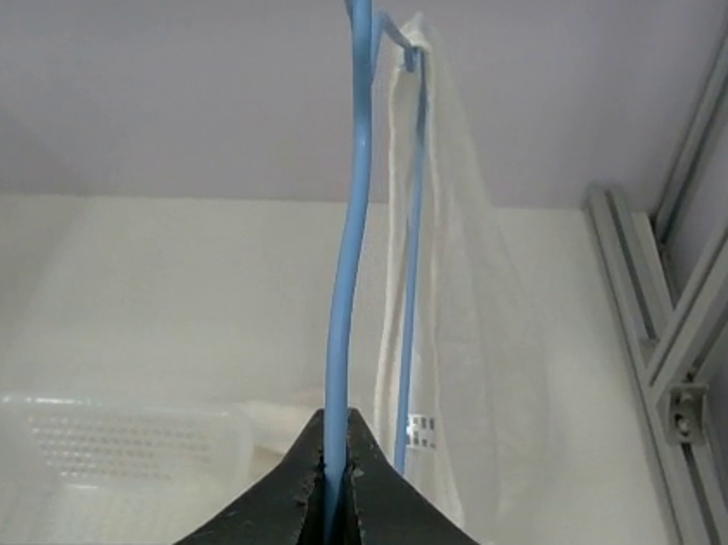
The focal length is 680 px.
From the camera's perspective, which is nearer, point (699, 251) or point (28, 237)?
point (699, 251)

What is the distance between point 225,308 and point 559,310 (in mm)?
383

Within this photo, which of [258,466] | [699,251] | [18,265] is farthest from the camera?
[18,265]

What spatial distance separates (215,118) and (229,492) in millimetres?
466

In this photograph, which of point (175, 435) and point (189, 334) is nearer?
point (175, 435)

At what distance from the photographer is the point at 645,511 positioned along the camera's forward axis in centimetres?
59.8

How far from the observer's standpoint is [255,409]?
671mm

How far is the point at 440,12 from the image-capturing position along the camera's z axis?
2.386ft

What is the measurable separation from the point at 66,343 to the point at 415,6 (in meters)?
0.530

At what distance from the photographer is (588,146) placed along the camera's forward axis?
82.8cm

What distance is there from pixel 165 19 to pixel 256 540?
0.771m

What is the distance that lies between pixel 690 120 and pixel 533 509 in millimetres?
482

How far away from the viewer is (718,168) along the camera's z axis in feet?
2.459

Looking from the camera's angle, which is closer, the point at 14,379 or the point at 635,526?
the point at 635,526

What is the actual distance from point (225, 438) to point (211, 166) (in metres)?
0.436

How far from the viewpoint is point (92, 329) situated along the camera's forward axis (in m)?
0.772

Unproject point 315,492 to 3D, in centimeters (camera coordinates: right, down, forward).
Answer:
(-0.7, 3.2, 9.6)

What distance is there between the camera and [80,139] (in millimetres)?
882

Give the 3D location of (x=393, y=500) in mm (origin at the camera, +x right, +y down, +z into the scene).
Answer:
(4, 32, 93)

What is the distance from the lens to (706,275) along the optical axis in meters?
0.537

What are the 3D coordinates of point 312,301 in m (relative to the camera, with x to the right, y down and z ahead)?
(-0.061, 0.035, 0.791)

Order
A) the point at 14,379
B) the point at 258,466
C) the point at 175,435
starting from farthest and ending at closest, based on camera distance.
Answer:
1. the point at 14,379
2. the point at 258,466
3. the point at 175,435

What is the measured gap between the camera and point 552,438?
25.75 inches
